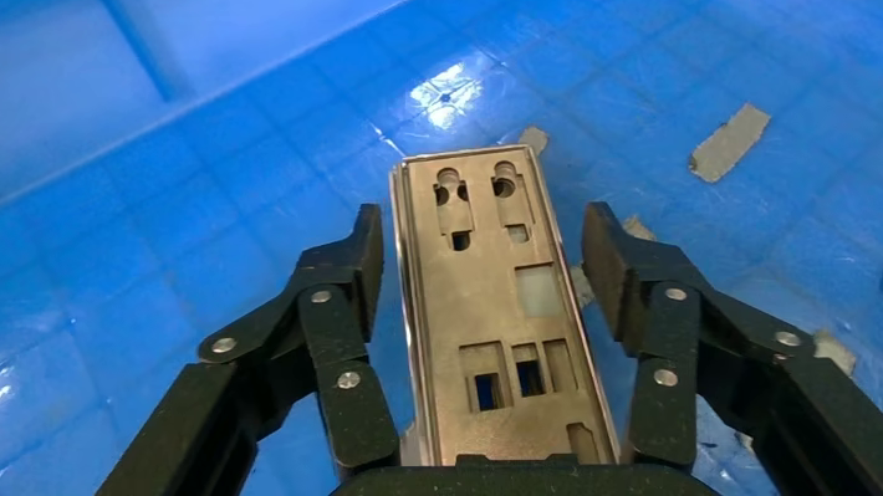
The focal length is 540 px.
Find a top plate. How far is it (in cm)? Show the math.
Position in the image: (476, 296)
Opposite edges: (404, 316), (577, 303)
Apparent size = √((577 - 404)² + (316 - 303)²) = 173 px
Real size ≈ 5.0 cm
Depth = focal length · real size / apparent size = 540 · 5.0 / 173 = 15.6 cm
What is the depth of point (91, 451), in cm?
16.8
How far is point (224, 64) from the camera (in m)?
0.251
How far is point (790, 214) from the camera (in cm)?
20.8
